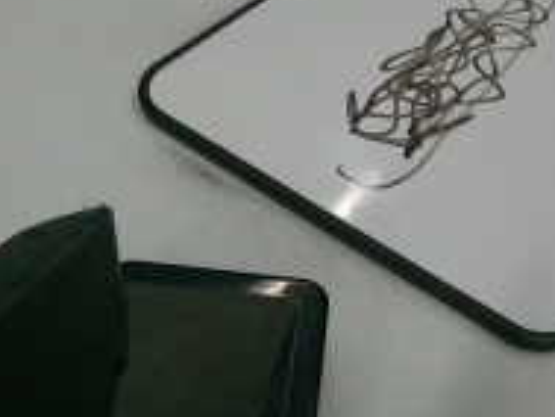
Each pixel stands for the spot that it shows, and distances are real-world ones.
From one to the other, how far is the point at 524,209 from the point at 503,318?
0.041 metres

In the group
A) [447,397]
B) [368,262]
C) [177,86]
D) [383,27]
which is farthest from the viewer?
[383,27]

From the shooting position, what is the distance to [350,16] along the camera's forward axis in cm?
24.9

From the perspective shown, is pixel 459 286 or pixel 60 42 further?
pixel 60 42

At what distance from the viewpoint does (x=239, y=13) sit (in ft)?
0.818

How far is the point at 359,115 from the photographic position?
8.38 inches

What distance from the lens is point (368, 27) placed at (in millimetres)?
243

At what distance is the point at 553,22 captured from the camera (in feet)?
0.814

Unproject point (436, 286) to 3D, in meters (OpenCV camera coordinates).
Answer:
(0.043, 0.021, 0.170)

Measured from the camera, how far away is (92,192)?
0.197 metres

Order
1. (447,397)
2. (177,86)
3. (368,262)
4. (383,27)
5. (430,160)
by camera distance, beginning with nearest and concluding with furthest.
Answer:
(447,397) → (368,262) → (430,160) → (177,86) → (383,27)

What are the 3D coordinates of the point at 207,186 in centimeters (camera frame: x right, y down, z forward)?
(-2.0, -0.7, 19.8)

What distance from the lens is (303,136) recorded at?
0.207 metres

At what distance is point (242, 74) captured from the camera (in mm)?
226

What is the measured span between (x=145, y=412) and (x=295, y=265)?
6.9 cm

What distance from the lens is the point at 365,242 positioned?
0.180m

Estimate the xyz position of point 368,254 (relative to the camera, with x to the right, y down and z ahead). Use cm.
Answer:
(2.6, 1.3, 18.0)

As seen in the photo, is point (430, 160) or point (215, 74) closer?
point (430, 160)

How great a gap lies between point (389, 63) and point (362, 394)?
0.412ft

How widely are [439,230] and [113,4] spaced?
157 millimetres

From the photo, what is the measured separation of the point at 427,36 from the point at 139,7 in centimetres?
11.2

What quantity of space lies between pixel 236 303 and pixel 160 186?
0.224 ft

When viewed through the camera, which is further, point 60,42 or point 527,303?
point 60,42
